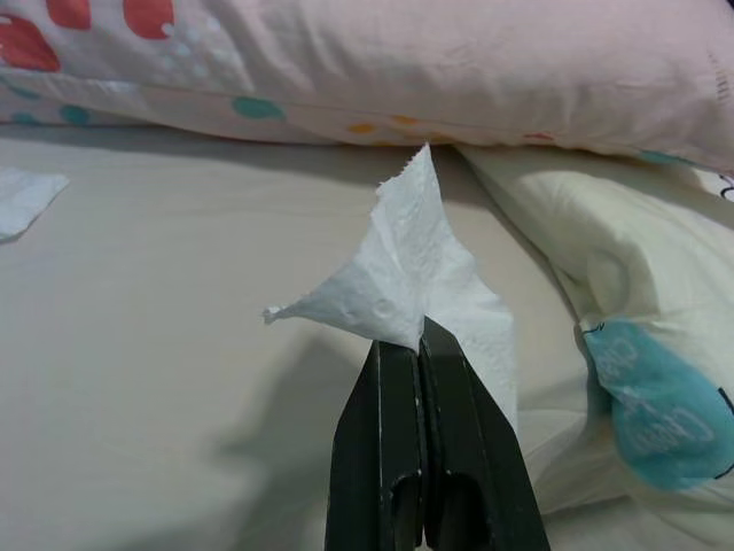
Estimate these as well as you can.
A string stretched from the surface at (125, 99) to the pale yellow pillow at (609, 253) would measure 0.290 m.
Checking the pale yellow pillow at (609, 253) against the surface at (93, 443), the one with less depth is the surface at (93, 443).
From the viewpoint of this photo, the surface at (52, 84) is 0.263 m away.
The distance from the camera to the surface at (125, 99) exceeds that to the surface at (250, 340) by 0.050 m.
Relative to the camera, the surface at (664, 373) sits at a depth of 0.230 m.
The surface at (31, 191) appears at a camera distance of 0.262 m.
